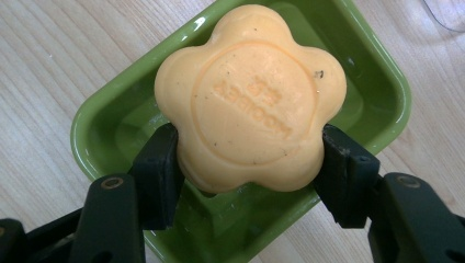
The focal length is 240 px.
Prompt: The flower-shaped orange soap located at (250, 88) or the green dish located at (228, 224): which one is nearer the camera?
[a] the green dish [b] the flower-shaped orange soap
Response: b

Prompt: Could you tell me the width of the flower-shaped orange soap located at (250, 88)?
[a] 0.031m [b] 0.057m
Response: b

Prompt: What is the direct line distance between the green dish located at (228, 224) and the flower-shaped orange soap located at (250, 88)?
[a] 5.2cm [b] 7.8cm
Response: b

